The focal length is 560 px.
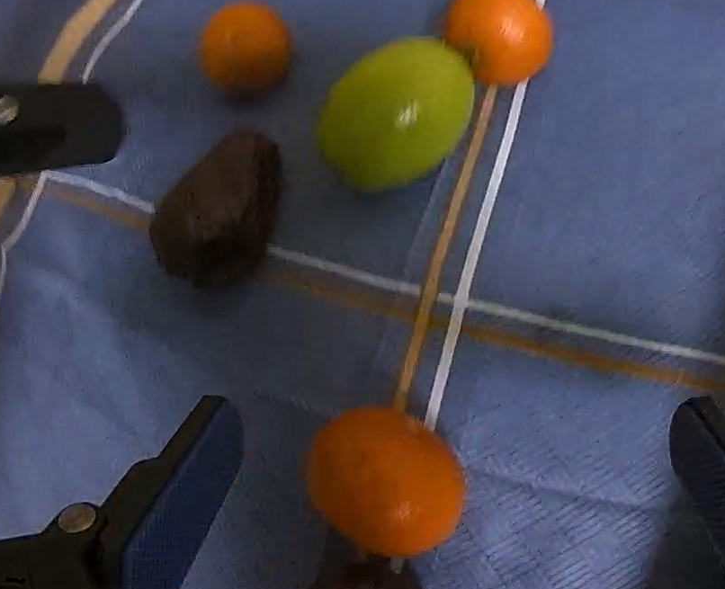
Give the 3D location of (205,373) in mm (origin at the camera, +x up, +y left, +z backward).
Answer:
(-25, 50, -170)

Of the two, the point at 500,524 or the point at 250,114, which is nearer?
the point at 500,524

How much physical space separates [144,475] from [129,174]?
15.2 centimetres

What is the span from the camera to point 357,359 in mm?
158

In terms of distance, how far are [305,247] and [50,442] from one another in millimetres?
126

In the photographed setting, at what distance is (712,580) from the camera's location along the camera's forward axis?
0.112 meters

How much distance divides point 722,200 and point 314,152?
0.133 meters

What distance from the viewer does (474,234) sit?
0.522 ft

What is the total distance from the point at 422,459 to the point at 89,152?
9.8cm

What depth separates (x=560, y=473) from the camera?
0.440 ft

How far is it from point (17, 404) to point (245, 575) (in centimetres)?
11.9

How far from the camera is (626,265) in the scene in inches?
5.63

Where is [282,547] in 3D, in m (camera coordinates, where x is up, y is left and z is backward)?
(-0.074, 0.025, -0.149)

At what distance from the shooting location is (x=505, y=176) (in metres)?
0.161

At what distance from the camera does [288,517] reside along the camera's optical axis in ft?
0.495

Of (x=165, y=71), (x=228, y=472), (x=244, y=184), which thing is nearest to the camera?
(x=228, y=472)

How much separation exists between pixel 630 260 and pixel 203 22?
7.90 inches

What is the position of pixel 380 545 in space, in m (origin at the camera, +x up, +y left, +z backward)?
(-0.057, -0.002, -0.117)

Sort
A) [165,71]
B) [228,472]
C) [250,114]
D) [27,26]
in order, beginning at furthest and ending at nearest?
[27,26], [165,71], [250,114], [228,472]

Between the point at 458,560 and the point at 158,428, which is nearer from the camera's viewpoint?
the point at 458,560

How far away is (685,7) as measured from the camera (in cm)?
15.6

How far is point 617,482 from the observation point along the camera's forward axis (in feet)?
0.422

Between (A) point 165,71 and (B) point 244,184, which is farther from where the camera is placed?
(A) point 165,71
